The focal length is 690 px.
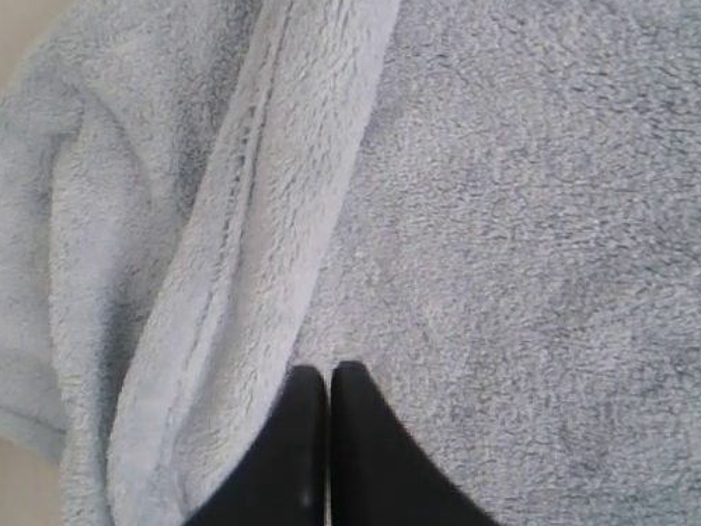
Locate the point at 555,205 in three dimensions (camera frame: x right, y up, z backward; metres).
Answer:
(0.051, 0.014, -0.173)

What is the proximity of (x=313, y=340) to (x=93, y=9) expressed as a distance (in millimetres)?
144

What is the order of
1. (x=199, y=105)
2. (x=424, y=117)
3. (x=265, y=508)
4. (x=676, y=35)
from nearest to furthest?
(x=265, y=508), (x=676, y=35), (x=424, y=117), (x=199, y=105)

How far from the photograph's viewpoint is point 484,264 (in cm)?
18.7

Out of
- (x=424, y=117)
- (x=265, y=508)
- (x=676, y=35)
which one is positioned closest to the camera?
(x=265, y=508)

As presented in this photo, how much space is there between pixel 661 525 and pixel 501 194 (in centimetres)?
8.7

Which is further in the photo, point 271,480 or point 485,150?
point 485,150

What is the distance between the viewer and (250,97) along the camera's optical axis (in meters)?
0.200

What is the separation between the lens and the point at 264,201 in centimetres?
20.0

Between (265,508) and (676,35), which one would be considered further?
(676,35)

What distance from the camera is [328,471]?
4.05 inches

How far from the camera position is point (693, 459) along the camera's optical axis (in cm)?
16.3

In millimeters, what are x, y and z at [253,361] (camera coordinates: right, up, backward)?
(-31, -31, -219)

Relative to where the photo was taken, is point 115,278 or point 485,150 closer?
point 485,150

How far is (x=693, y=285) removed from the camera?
158 mm

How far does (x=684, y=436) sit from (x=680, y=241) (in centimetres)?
4.4

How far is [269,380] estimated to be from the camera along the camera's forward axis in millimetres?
224

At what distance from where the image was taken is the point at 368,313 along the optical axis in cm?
21.1

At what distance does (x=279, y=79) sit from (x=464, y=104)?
5.0 centimetres

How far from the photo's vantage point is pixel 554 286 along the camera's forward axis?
0.579 ft

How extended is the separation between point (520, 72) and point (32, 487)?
323 mm

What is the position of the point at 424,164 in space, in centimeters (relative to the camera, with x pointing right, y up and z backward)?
(2.1, 2.8, -19.3)
